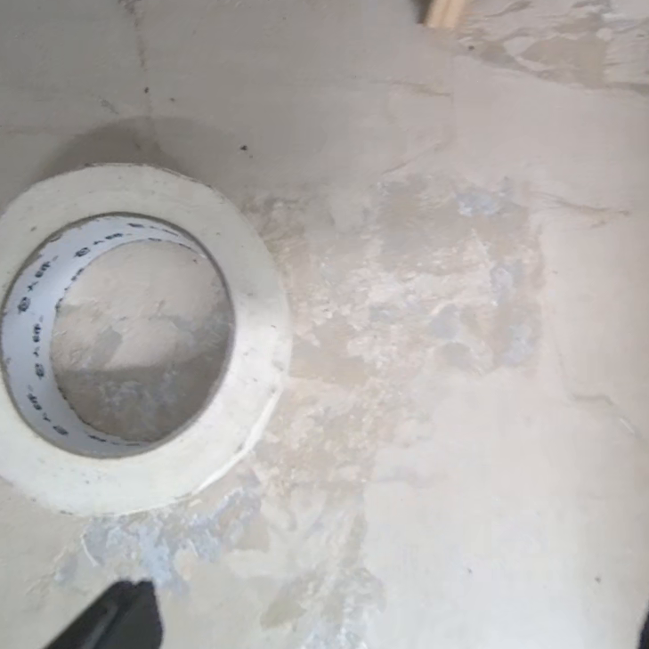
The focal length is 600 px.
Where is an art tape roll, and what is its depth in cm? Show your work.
Pixel: (99, 209)
Opposite edges: (59, 176), (173, 500)
Span in the image = sqrt((173 - 59)**2 + (500 - 176)**2) = 343 px
Real span ~ 11.3 cm
Depth = focal length * real span / span in the image = 600 * 11.3 / 343 = 19.8 cm
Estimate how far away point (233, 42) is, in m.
0.26
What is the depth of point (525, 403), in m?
0.25
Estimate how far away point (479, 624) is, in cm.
23.5
